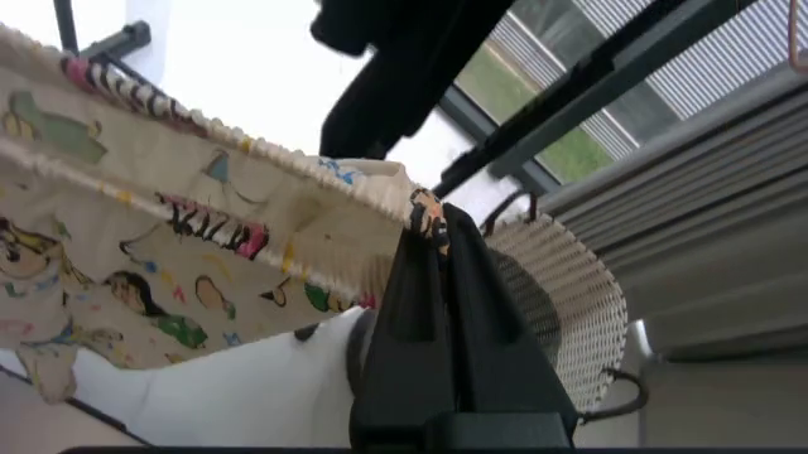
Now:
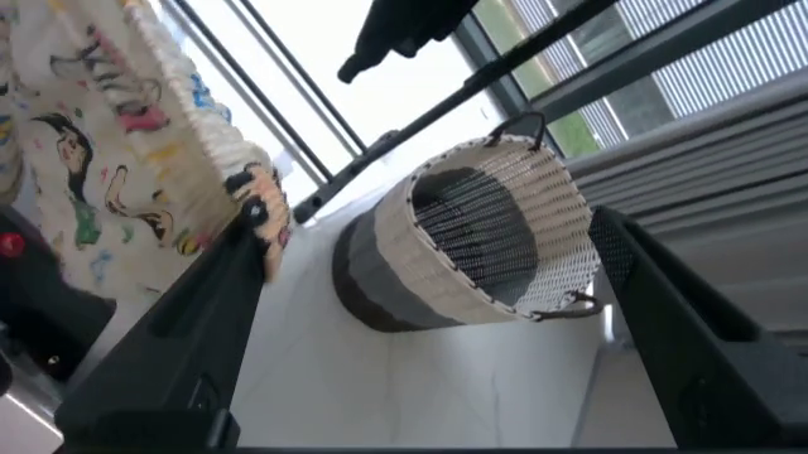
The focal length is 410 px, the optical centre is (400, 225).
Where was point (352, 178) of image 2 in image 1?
hidden
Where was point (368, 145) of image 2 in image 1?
hidden
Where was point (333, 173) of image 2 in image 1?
hidden
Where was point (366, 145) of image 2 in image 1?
hidden
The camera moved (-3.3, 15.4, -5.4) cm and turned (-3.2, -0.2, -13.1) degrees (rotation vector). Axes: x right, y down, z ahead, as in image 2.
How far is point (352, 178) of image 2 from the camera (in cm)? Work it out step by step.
Same point in image 1: hidden, so can't triangulate
Estimated depth ≈ 108.4 cm
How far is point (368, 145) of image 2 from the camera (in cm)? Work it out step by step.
Same point in image 1: hidden, so can't triangulate
Estimated depth ≈ 113.8 cm
